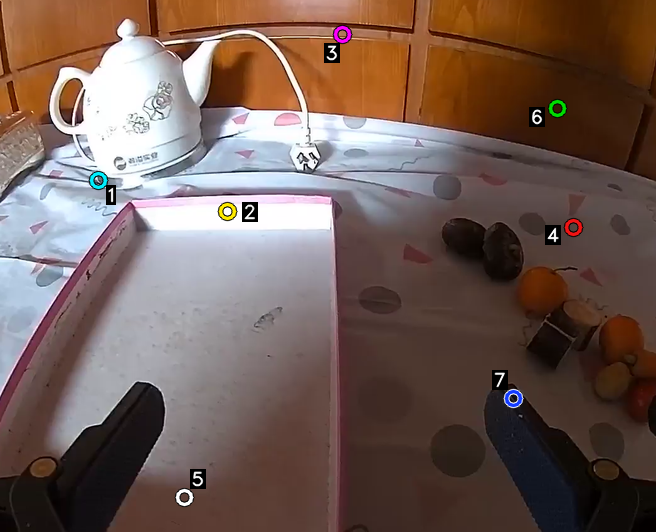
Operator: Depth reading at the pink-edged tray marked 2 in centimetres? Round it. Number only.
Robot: 32
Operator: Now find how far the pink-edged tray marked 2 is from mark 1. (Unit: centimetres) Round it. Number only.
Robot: 23
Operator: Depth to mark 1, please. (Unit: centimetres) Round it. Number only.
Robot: 42
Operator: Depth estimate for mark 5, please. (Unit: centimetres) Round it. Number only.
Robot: 15
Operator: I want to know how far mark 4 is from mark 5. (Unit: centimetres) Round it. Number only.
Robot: 43
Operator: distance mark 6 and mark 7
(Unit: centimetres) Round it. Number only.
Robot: 53
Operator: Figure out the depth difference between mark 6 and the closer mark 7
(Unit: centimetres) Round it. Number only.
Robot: 36
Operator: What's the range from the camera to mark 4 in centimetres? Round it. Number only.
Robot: 36
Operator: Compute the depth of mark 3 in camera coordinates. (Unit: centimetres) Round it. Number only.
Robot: 45
